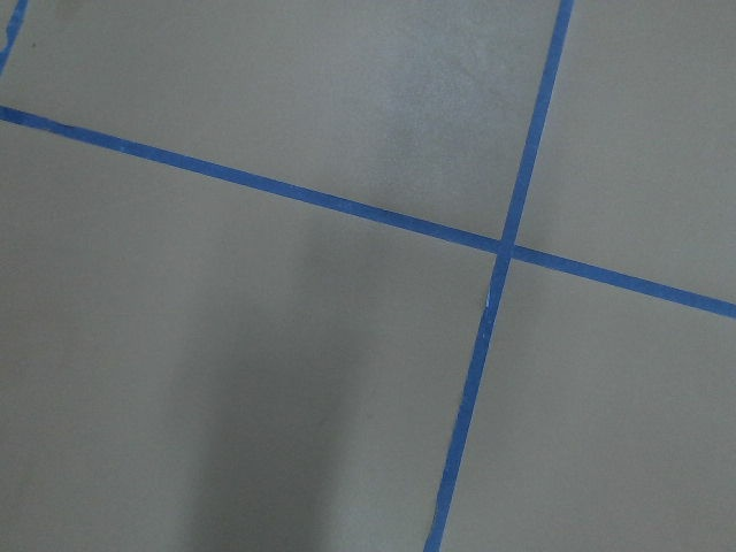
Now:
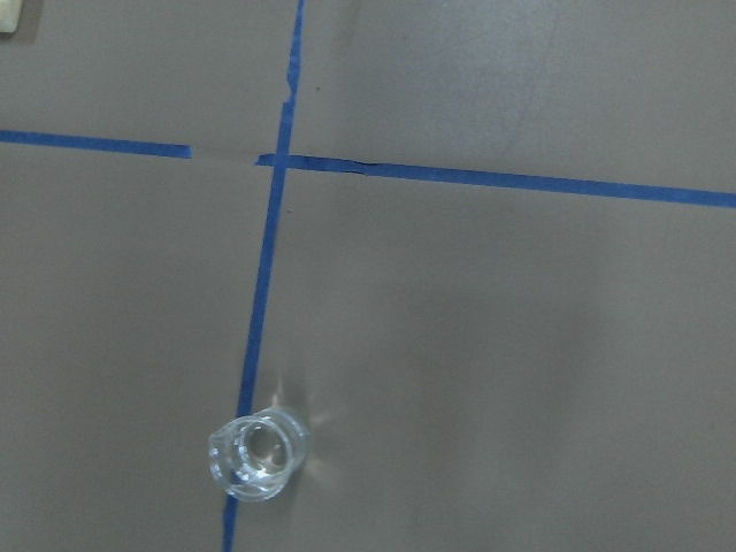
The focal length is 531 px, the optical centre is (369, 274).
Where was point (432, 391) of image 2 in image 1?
[74, 355]
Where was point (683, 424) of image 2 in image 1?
[299, 419]
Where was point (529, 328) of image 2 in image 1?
[180, 307]
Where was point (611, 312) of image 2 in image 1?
[258, 304]
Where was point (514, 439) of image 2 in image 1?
[141, 412]
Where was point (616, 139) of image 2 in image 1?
[299, 145]
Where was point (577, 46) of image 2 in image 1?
[285, 53]
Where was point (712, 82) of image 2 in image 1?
[395, 109]
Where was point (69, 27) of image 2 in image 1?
out of view
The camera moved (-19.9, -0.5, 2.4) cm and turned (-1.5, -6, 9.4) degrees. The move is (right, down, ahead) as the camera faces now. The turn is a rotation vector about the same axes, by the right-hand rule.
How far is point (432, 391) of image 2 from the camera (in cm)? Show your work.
Match in image 1: (74, 355)
Lens distortion: small
With the camera's turn undone = (74, 355) rotated by (1.5, 6, -9.4) degrees = (159, 377)
Parallax in x = 159 − 432 = -273 px
Pixels from centre = 159 − 369 = -210 px
Depth = (focal length × move right − pixels from centre × move ahead) ÷ parallax = (531 × (-19.9) − (-210) × 2.4) ÷ (-273) = (-10566.9 − (-504)) ÷ (-273) = -10062.9 ÷ (-273) = 36.9 cm
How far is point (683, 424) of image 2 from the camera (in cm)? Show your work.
Match in image 1: (299, 419)
Lens distortion: small
With the camera's turn undone = (299, 419) rotated by (1.5, 6, -9.4) degrees = (378, 408)
Parallax in x = 378 − 683 = -305 px
Pixels from centre = 378 − 369 = 9 px
Depth = (focal length × move right − pixels from centre × move ahead) ÷ parallax = (531 × (-19.9) − 9 × 2.4) ÷ (-305) = (-10566.9 − 21.6) ÷ (-305) = -10588.5 ÷ (-305) = 34.7 cm
